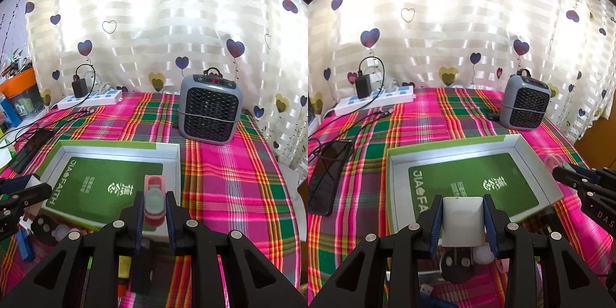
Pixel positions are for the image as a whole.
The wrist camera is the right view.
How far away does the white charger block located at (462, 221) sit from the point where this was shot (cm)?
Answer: 9.7 centimetres
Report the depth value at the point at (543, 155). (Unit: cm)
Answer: 28.9 centimetres
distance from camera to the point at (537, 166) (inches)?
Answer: 9.2 inches
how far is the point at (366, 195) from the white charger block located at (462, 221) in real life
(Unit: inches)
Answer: 6.4 inches
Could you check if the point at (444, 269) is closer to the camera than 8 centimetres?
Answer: No
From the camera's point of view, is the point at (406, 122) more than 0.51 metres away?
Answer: No
